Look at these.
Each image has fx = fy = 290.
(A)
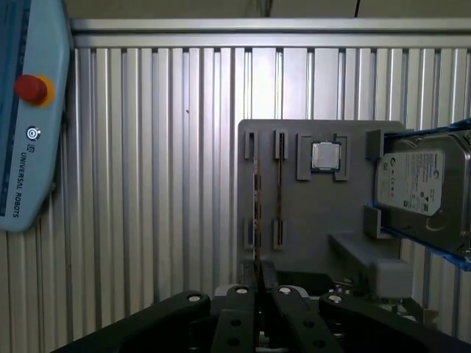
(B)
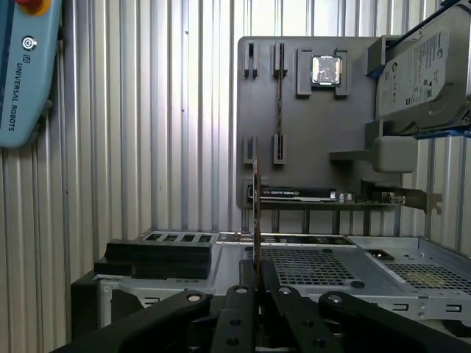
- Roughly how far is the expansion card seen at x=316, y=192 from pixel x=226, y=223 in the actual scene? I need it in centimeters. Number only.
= 13.2
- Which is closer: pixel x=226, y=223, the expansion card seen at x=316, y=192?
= expansion card seen at x=316, y=192
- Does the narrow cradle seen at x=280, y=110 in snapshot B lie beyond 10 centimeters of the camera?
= yes
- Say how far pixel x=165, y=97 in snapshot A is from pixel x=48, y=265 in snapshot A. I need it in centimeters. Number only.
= 27.4
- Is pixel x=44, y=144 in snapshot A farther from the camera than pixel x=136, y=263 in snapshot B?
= yes
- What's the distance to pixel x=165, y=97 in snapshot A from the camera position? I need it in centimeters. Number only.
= 36.9
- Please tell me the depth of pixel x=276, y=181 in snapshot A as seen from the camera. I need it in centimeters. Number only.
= 36.5
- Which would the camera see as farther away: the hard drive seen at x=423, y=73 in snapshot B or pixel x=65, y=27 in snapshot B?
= pixel x=65, y=27 in snapshot B
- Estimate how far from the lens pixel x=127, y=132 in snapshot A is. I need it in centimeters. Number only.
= 37.3
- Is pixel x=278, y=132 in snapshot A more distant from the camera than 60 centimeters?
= no
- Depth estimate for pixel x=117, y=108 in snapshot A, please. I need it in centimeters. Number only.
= 37.1
